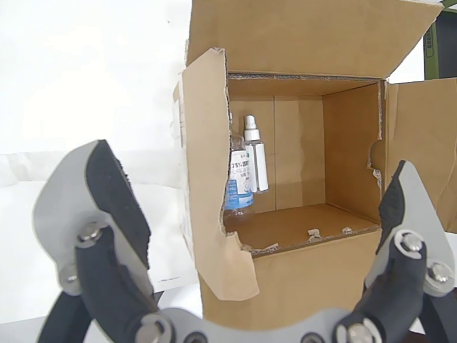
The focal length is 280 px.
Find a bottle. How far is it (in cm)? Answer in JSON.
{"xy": [252, 138], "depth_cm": 48.7}
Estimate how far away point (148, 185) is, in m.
0.457
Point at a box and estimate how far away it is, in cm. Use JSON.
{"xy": [301, 54], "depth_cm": 33.8}
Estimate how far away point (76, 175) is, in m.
0.089
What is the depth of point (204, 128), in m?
0.250
